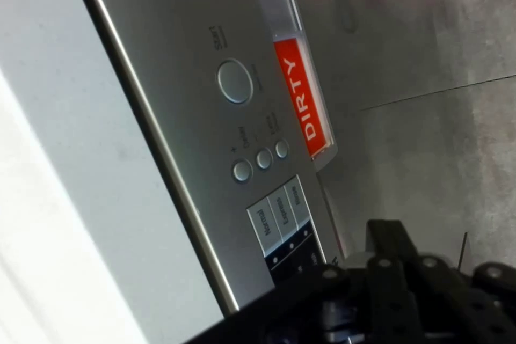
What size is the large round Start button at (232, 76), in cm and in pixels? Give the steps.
Real size ≈ 2.2 cm
Opposite edges: (225, 61), (245, 102)
Size in pixels = √((245 - 225)² + (102 - 61)²) = 46 px
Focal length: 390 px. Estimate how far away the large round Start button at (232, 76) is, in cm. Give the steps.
Distance = focal length × real size / size in pixels = 390 × 2.2 / 46 = 18.7 cm
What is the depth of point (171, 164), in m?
0.17
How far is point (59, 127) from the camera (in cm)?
13.1
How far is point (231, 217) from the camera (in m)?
0.19
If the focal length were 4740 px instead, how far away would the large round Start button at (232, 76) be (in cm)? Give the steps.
Distance = focal length × real size / size in pixels = 4740 × 2.2 / 46 = 226.7 cm
